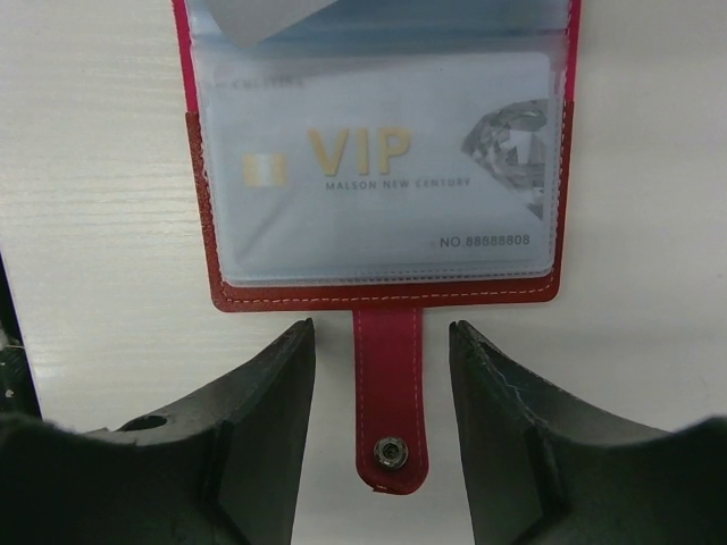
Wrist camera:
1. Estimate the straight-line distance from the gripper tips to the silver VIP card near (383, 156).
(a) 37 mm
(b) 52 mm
(b)
